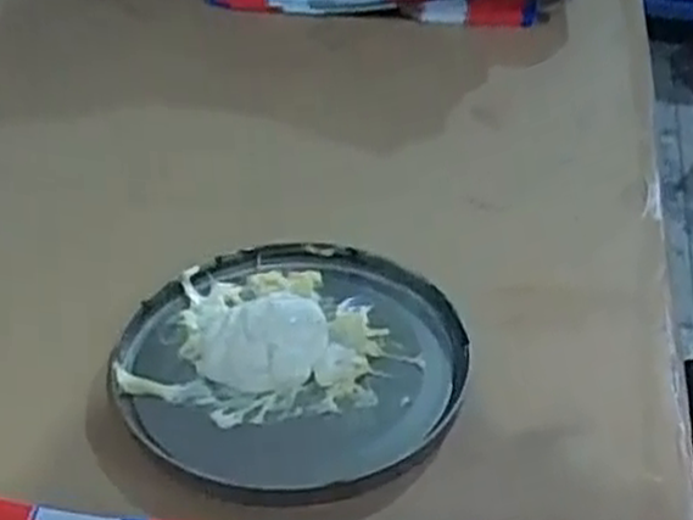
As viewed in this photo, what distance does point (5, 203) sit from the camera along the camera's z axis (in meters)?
0.676

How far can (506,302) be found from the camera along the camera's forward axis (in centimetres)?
52.2

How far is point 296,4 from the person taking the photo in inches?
31.84

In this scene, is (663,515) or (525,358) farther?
(525,358)

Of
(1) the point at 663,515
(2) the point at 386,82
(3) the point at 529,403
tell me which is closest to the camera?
(1) the point at 663,515

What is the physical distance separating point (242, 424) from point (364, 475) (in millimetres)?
66

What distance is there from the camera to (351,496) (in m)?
0.410

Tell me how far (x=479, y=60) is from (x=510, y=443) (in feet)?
1.368

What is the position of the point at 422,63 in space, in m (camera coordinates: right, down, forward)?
(0.060, -0.155, 0.779)

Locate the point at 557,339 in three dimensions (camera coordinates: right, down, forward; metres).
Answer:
(0.109, 0.041, 0.499)

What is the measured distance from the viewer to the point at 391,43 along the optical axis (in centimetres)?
80.0

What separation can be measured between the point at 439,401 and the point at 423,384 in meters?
0.013

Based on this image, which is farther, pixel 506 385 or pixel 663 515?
pixel 506 385

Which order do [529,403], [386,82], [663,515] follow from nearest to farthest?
1. [663,515]
2. [529,403]
3. [386,82]

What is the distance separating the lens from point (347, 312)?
0.504 metres

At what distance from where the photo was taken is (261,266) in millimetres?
531

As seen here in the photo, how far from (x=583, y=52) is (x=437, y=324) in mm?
357

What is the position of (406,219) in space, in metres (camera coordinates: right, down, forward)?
(0.036, -0.024, 0.582)

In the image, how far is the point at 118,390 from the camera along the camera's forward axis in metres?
0.455

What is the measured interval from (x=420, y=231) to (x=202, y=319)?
15.4 cm

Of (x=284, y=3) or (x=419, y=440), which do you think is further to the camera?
(x=284, y=3)

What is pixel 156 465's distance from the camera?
0.412m

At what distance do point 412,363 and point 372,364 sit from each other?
20 mm
